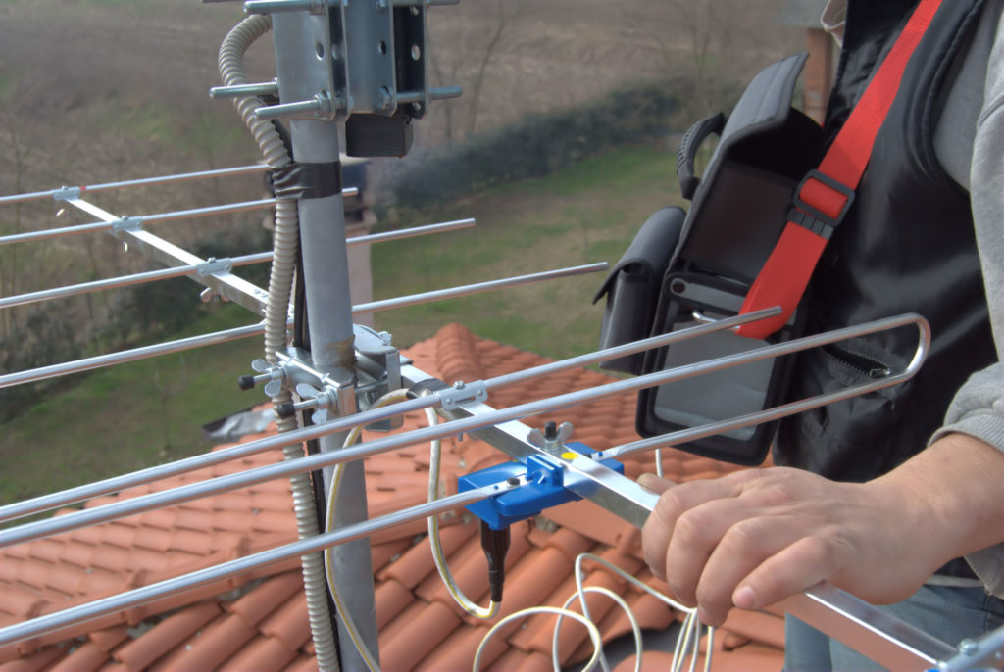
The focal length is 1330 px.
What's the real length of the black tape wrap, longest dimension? Around 51 mm long.
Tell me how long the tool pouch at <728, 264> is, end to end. It's about 360 mm long.
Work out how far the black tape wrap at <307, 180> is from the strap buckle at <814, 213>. Looks like 432 mm.
